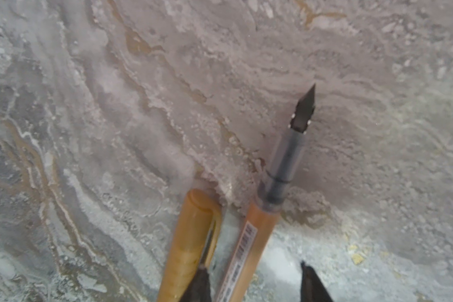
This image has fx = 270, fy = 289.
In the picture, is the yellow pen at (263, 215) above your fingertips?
Yes.
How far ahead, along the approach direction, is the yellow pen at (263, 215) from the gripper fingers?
About 1.3 cm.
